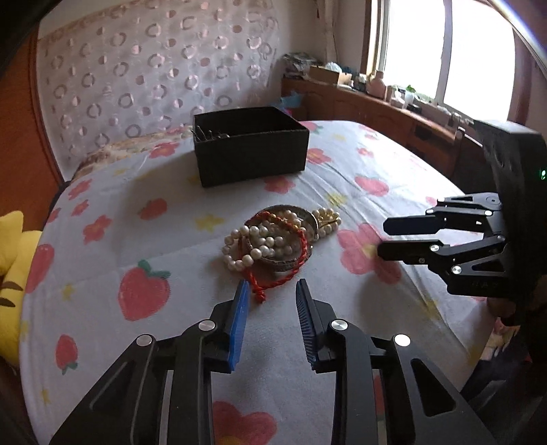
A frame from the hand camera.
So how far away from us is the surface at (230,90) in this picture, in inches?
66.4 inches
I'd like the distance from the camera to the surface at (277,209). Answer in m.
0.178 meters
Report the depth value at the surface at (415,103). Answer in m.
1.120 meters
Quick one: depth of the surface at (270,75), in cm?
174.4 centimeters
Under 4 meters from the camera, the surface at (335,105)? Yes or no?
yes
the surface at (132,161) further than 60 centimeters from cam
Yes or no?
no
